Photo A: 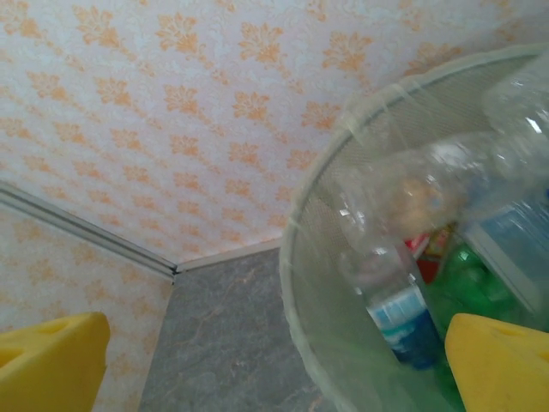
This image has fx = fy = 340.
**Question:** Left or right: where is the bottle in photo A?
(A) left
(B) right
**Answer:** B

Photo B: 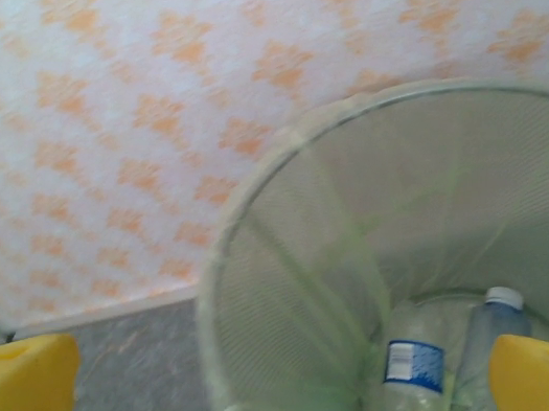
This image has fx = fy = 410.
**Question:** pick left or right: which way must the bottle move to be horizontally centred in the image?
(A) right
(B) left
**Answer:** B

